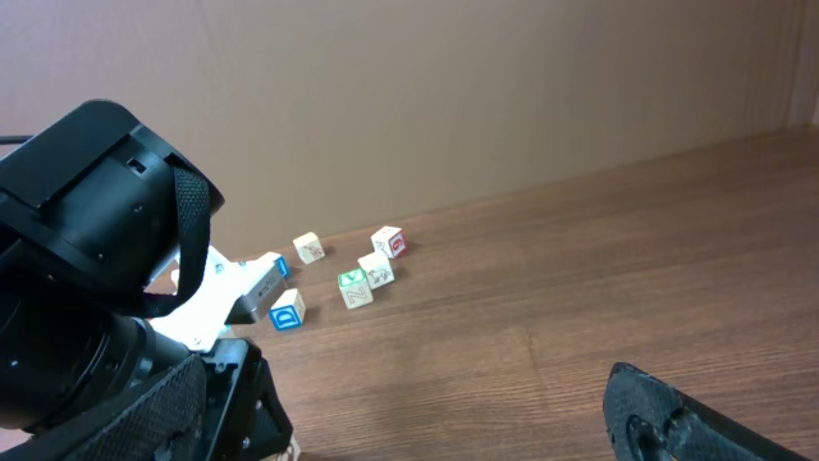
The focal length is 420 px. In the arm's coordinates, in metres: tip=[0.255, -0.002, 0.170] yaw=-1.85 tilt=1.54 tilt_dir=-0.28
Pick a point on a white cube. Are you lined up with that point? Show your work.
White cube: at (374, 263)
Where the gripper would land if lowered vertically: below the picture
Offset right in the picture ≈ -0.077 m
Offset up in the picture ≈ 0.341 m
Picture right, in the arm's axes = (cos(yaw), sin(yaw)) = (cos(-1.85), sin(-1.85)) = (-0.276, -0.961)
Picture up, in the arm's axes = (-sin(yaw), cos(yaw)) = (0.961, -0.276)
Move = offset right × picture right + offset up × picture up = -0.077 × (-0.276, -0.961) + 0.341 × (0.961, -0.276) = (0.349, -0.020) m
Goal = tip + move = (0.255, -0.002) + (0.349, -0.020) = (0.604, -0.022) m
Distance to move = √(0.349² + (-0.020)²) = 0.350 m
Lined up (within 0.02 m)? 0.350 ≥ 0.02, so no
